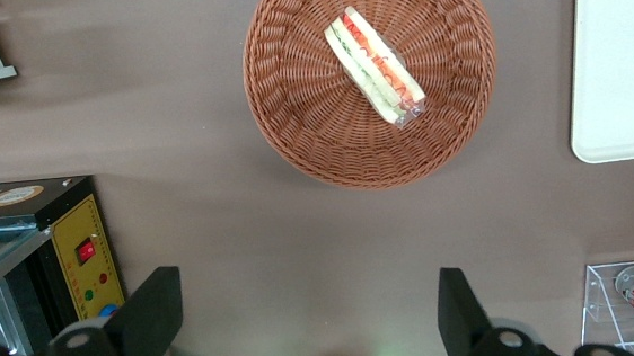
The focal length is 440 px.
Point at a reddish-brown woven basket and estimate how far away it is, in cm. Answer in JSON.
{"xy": [314, 116], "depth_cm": 56.8}
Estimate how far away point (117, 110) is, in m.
0.579
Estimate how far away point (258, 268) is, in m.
0.651
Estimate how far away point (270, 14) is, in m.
0.490
